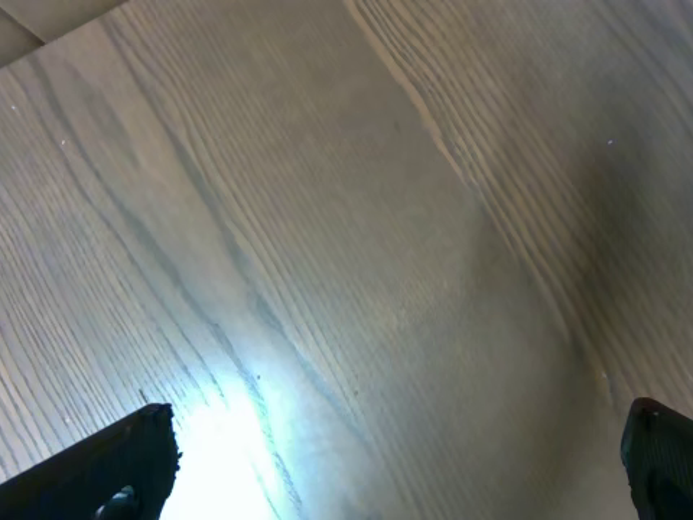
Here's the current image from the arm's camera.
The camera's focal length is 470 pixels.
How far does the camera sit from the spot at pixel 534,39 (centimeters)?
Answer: 40.7 cm
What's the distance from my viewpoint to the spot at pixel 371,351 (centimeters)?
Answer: 37.6 cm
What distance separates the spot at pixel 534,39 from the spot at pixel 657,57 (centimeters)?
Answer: 11.5 cm
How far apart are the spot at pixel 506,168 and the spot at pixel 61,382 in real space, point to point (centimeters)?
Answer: 39.9 cm
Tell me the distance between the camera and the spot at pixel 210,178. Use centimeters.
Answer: 40.0 cm
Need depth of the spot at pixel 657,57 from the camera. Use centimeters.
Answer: 40.1 cm
